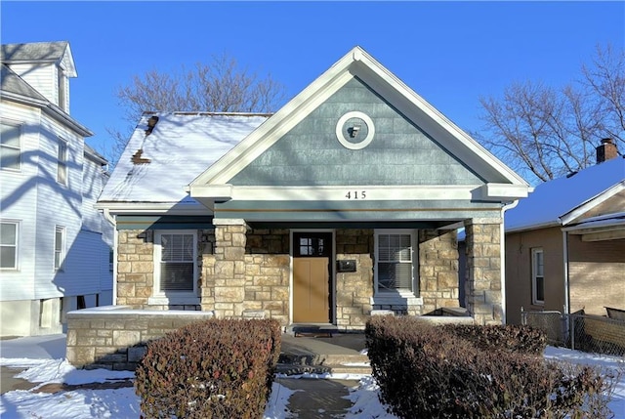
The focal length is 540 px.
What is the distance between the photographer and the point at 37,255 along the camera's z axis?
56.0ft

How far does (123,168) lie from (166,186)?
4.75 feet

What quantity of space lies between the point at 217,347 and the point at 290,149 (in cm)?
549

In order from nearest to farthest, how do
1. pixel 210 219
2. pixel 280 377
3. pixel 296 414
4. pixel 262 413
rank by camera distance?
pixel 262 413
pixel 296 414
pixel 280 377
pixel 210 219

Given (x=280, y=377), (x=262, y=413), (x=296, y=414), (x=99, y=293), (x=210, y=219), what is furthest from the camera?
(x=99, y=293)

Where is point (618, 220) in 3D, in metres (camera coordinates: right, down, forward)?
(6.93, 0.24, 12.18)

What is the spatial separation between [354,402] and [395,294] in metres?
5.24

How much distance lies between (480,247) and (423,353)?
217 inches

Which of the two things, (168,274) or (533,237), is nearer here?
(168,274)

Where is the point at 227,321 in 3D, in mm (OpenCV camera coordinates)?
(-1167, 1534, 7352)

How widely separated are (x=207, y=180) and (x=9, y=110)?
33.8 feet

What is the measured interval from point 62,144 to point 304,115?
1243 centimetres

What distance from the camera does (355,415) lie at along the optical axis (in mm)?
6863

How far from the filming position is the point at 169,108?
100 feet

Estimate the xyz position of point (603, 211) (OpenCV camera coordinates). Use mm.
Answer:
(7519, 51, 13930)

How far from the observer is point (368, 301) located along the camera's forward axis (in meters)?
12.5

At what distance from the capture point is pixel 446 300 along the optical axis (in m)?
12.5

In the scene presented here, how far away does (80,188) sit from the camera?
20.5 meters

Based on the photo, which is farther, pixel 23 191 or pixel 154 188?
pixel 23 191

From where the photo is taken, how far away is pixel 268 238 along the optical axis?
1254 cm

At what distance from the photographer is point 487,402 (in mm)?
3887

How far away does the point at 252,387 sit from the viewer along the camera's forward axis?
16.7 ft

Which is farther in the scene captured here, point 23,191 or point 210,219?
point 23,191
